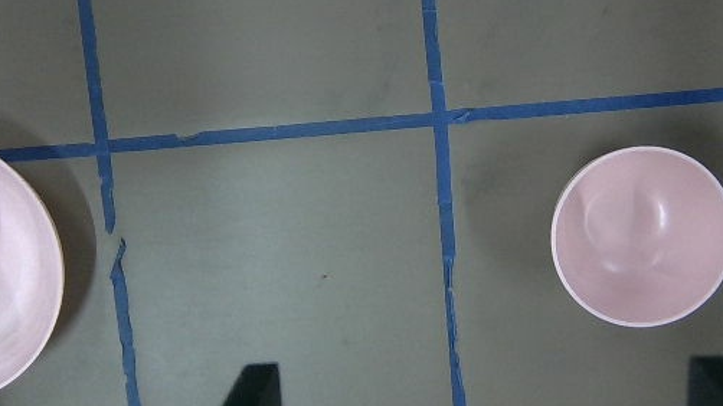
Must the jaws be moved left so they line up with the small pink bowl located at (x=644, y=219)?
no

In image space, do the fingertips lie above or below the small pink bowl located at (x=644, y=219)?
below

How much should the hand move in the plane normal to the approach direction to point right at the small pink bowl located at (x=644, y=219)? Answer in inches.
right 5.5 inches, down 1.5 inches

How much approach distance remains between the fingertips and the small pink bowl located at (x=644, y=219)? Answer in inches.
12.8 inches

